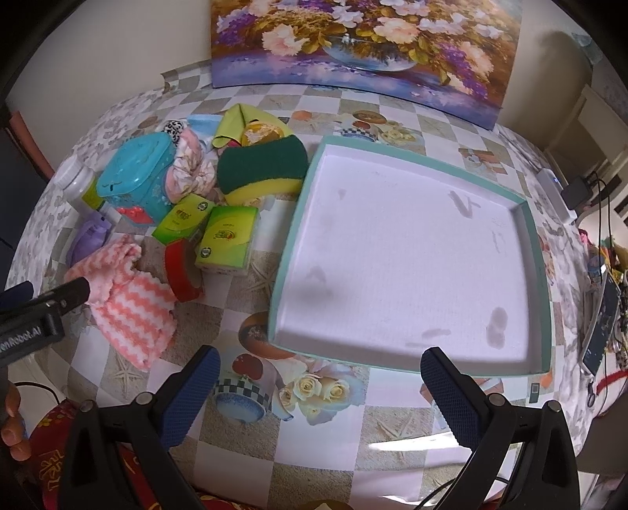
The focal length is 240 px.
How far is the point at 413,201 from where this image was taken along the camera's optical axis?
0.250 metres

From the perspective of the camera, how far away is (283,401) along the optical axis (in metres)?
0.178

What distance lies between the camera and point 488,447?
0.134 ft

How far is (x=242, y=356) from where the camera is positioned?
0.190m

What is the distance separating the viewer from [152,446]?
4.1 centimetres

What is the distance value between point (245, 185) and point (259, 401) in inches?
7.98

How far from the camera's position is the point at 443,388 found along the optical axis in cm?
8.0

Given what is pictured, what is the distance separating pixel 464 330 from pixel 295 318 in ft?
0.534

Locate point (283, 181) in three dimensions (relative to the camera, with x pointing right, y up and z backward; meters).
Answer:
(-0.035, 0.096, -0.230)

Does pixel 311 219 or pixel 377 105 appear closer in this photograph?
pixel 311 219

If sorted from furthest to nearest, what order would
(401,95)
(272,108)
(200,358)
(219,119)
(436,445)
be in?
(401,95) → (272,108) → (219,119) → (436,445) → (200,358)

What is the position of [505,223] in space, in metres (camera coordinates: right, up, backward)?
(0.255, 0.073, -0.250)

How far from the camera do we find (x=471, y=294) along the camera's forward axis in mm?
213

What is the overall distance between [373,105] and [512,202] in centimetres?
27.2

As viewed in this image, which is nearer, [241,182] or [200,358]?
[200,358]

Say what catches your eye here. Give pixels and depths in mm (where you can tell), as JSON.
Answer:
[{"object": "teal box", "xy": [137, 177], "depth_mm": 159}, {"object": "sponge", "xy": [261, 169], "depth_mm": 228}, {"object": "tray", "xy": [542, 275]}]

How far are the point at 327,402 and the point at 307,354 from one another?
0.156 ft

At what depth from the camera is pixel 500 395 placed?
6.1 centimetres
